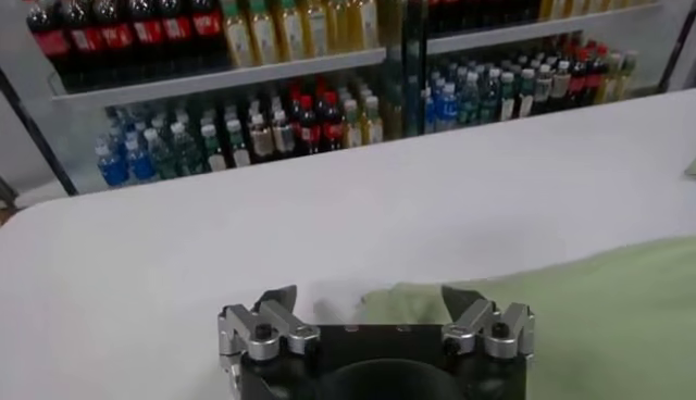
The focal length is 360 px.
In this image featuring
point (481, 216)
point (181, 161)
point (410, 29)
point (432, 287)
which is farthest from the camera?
point (181, 161)

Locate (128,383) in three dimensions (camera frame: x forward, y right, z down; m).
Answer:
(0.205, -0.126, 0.102)

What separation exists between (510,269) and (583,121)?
276mm

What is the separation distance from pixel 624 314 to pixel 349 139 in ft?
3.30

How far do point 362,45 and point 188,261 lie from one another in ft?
3.04

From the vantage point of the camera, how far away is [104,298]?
256 millimetres

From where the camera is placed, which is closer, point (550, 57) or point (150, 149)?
point (150, 149)

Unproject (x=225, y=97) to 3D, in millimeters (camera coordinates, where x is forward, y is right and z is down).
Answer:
(1226, -420, -371)

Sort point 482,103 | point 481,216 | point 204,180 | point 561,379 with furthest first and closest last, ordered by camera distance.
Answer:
point 482,103 → point 204,180 → point 481,216 → point 561,379

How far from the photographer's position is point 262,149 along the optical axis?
1.12m

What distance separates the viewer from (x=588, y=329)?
0.21m

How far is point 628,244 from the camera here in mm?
264

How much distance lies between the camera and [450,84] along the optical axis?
3.867ft

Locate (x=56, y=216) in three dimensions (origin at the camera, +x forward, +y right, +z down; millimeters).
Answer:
(342, -281, 11)

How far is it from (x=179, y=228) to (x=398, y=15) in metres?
0.86

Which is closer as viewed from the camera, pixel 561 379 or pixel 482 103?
pixel 561 379

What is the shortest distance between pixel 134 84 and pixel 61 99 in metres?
0.18

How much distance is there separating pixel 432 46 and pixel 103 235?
1015 millimetres

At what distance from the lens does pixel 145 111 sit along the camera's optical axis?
1183mm

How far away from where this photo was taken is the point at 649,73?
132.7cm

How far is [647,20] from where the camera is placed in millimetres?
1278

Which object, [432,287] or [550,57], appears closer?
[432,287]

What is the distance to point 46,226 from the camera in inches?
13.00
